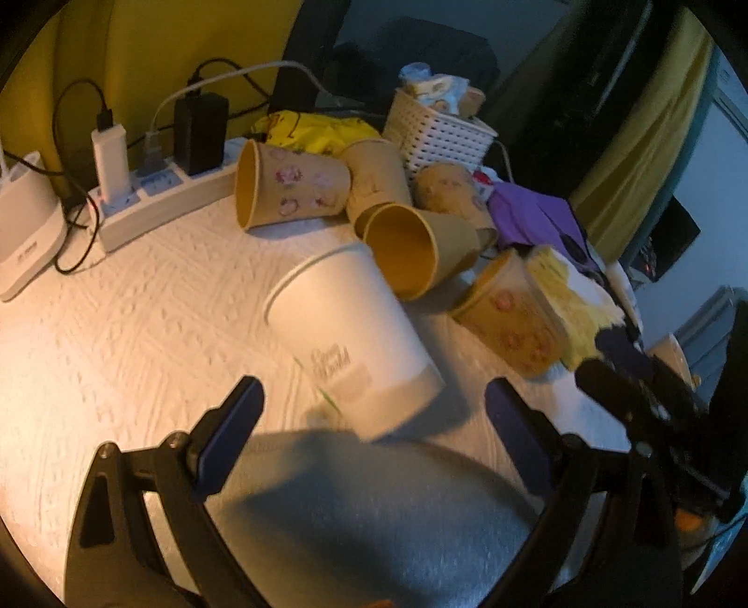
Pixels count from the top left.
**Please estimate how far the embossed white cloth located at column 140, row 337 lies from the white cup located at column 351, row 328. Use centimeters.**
Looks like 13.2 centimeters.

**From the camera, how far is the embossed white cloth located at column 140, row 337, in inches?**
5.2 inches from the camera.

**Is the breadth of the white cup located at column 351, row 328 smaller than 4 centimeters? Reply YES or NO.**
NO

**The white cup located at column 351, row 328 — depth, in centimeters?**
Around 12.2 centimeters.

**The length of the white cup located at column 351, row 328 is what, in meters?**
close to 0.084 meters

